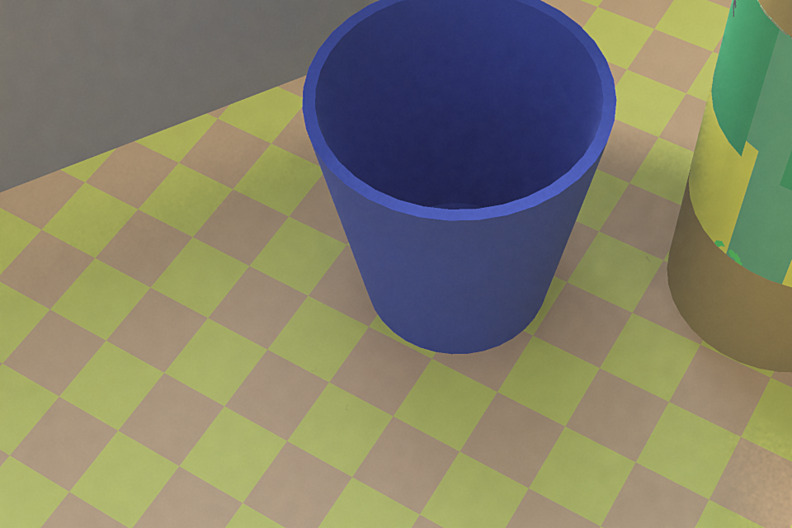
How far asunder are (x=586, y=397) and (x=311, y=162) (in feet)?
0.365

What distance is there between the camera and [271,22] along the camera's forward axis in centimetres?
38.2

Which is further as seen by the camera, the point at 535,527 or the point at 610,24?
the point at 610,24

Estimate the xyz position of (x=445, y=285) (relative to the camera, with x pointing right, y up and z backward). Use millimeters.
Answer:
(12, -5, -308)

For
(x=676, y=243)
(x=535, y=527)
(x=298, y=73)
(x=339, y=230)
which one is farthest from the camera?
(x=298, y=73)

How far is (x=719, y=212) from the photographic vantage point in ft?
1.011

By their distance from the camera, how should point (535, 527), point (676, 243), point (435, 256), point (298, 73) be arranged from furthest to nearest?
1. point (298, 73)
2. point (676, 243)
3. point (535, 527)
4. point (435, 256)

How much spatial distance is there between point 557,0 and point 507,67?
0.101 m

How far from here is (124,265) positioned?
1.208 ft

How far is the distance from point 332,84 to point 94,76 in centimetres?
9.0

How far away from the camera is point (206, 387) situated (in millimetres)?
345

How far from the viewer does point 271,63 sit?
39.5 centimetres

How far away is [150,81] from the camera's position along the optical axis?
378 millimetres

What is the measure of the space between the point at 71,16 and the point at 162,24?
2.7cm

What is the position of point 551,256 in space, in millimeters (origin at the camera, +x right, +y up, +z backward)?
(38, 2, -316)

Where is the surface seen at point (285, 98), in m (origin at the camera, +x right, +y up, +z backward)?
(-0.035, 0.052, -0.402)

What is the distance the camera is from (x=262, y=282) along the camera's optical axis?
14.30 inches

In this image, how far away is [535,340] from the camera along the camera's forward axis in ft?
1.146

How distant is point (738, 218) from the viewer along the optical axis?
302mm

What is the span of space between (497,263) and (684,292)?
0.071 meters

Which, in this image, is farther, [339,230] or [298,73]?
[298,73]

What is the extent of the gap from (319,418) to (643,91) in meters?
0.148

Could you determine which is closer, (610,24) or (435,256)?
(435,256)
